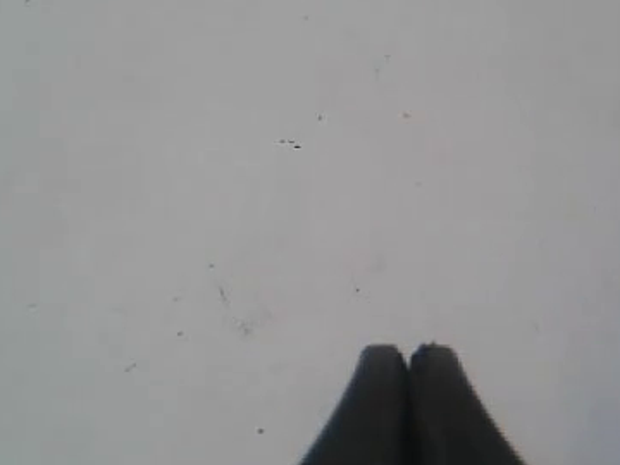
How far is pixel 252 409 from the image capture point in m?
0.254

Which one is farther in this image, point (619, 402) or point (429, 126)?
point (429, 126)

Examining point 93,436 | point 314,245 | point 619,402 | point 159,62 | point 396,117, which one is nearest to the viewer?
point 619,402

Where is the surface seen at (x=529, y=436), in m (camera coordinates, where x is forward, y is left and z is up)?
(0.234, -0.061, -0.056)

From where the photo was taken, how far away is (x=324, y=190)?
0.991 ft

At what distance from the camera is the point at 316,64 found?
347mm

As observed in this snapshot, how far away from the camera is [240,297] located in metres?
0.280

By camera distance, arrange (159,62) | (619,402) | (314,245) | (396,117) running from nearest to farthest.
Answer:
(619,402) → (314,245) → (396,117) → (159,62)

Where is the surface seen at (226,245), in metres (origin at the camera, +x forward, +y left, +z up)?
(0.294, 0.028, -0.004)

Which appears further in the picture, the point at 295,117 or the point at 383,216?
the point at 295,117

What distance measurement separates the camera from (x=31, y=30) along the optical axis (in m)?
0.393

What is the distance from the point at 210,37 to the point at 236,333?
0.153 m

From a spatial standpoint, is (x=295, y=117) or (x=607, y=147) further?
(x=295, y=117)

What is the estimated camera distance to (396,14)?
0.359 m

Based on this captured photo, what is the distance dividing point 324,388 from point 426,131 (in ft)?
0.356

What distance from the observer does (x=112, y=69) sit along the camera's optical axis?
1.203 ft

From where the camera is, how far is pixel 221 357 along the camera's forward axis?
26.7cm

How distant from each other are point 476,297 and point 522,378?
31mm

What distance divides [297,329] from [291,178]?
6.4 cm

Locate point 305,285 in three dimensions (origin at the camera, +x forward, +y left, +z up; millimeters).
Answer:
(278, 1, -17)

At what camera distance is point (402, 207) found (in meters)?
0.291
